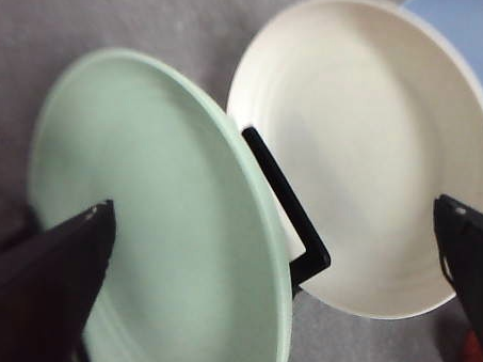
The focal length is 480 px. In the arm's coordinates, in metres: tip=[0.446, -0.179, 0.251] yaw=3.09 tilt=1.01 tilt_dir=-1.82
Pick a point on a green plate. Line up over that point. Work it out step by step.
Green plate: pixel (195, 297)
Where the gripper would land: (194, 324)
Error right in the picture ≈ -0.002 m
Error up in the picture ≈ 0.011 m
Picture right, in the arm's axes = (cos(yaw), sin(yaw)) = (cos(3.09), sin(3.09)) = (-0.999, 0.052)
Picture up, in the arm's axes = (-sin(yaw), cos(yaw)) = (-0.052, -0.999)
Move = error right · picture right + error up · picture up = -0.002 · (-0.999, 0.052) + 0.011 · (-0.052, -0.999) = (0.001, -0.011) m
Target = tip + move = (0.446, -0.179) + (0.001, -0.011) = (0.447, -0.190) m
Length of the move = √(0.001² + (-0.011)²) = 0.011 m
Lined up before the move (within 0.02 m)? 0.011 < 0.02, so yes
